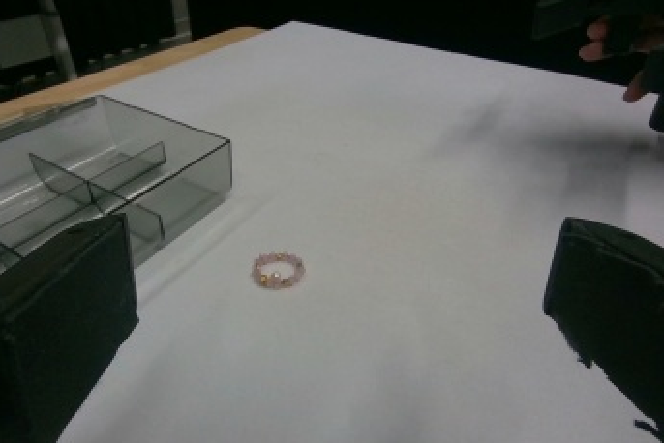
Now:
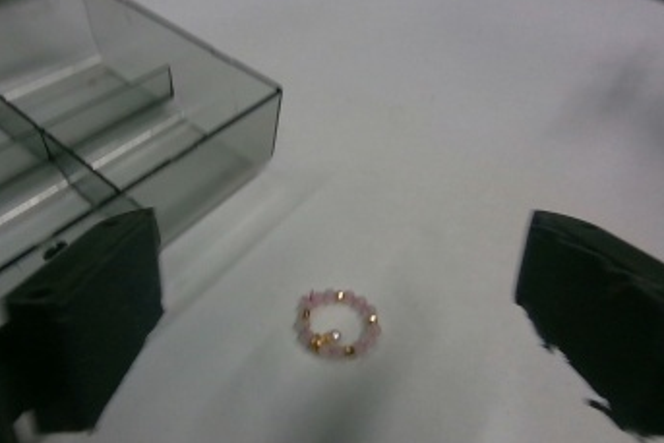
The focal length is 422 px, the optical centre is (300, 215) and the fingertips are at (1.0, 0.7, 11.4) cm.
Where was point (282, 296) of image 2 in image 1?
[242, 261]
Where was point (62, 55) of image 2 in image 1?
[91, 148]
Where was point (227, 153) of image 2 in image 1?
[201, 189]
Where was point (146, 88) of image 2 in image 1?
[144, 157]
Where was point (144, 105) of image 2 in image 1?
[145, 169]
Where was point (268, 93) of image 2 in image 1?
[221, 143]
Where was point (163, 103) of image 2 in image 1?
[159, 166]
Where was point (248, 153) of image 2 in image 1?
[215, 188]
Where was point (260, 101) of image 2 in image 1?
[216, 147]
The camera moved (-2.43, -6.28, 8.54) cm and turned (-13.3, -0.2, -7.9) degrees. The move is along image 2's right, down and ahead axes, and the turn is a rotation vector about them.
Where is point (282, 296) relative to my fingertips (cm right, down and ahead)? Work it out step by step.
Same point in image 1: (242, 261)
Lens distortion: small
Corrected for the turn = (242, 261) rotated by (13.3, 0.2, 7.9) degrees = (244, 155)
Parallax in y = 155 - 296 = -141 px
Pixels from centre = 155 - 215 = -60 px
Depth = (focal length · move down - pixels from centre · move ahead) / parallax = (422 · (-6.28) - (-60) · 8.54) / (-141) = (-2650.16 - (-512.4)) / (-141) = -2137.76 / (-141) = 15.2 cm
Right of the camera = (x - centre x) · depth / focal length = (282 - 300) · 15.2 / 422 = -0.6 cm
Down from the camera = (y - centre y) · depth / focal length = (296 - 215) · 15.2 / 422 = 2.9 cm
From the fingertips = (right, down, depth) - fingertips = (-0.6, 2.9, 15.2) - (1.0, 0.7, 11.4) = (-1.6, 2.2, 3.8) cm
Would the fingertips close on that exact spot? no
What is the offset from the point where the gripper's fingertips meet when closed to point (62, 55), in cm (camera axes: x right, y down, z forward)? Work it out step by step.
Same point in image 1: (91, 148)
Lens distortion: small
Corrected for the turn = (91, 148) rotated by (13.3, 0.2, 7.9) degrees = (96, 11)
Parallax in y = 11 - 55 = -44 px
Pixels from centre = 11 - 215 = -204 px
Depth = (focal length · move down - pixels from centre · move ahead) / parallax = (422 · (-6.28) - (-204) · 8.54) / (-44) = (-2650.16 - (-1742.16)) / (-44) = -908 / (-44) = 20.6 cm
Right of the camera ≈ -11.7 cm
Down from the camera ≈ -8.0 cm
From the fingertips = (right, down, depth) - fingertips = (-11.7, -8.0, 20.6) - (1.0, 0.7, 11.4) = (-12.7, -8.7, 9.2) cm
Would the fingertips close on that exact spot? no
